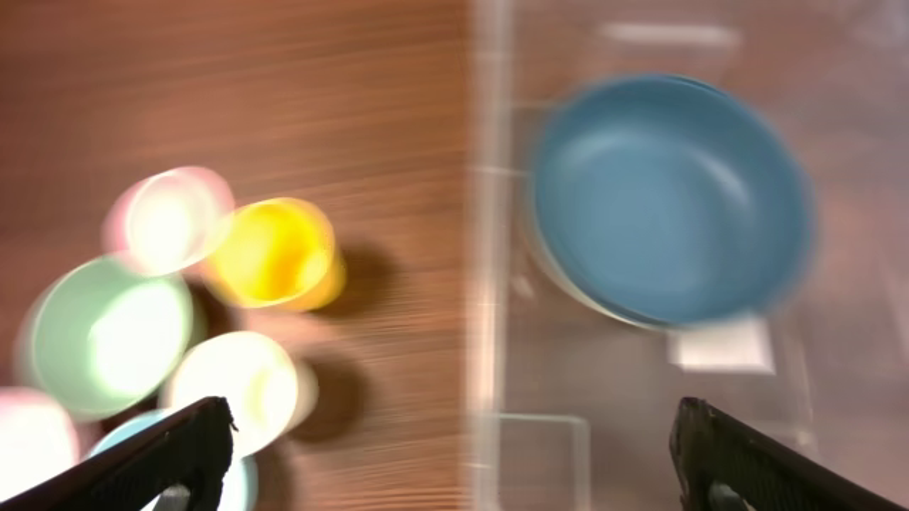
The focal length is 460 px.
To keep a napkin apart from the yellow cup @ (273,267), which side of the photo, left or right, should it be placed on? Right
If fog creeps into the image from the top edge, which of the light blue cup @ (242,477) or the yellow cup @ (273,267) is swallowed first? The yellow cup
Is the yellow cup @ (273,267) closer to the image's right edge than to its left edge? No
